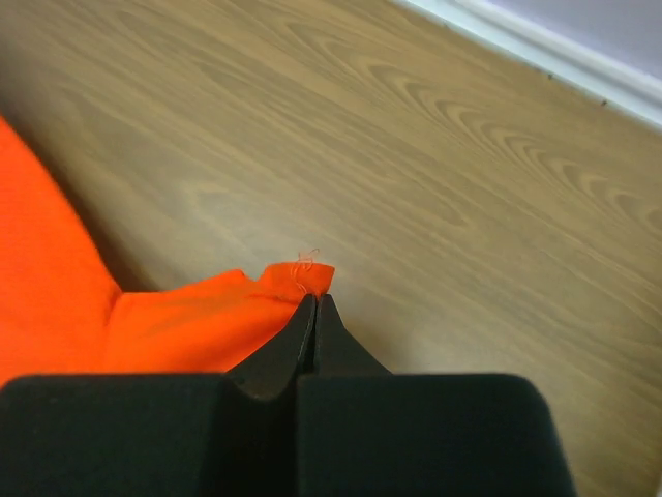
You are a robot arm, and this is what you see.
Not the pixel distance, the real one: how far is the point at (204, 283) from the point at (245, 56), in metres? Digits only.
0.210
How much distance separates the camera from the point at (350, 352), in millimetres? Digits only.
93
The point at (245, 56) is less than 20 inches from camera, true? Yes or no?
yes
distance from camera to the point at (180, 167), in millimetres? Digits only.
345
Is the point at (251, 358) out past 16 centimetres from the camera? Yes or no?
no
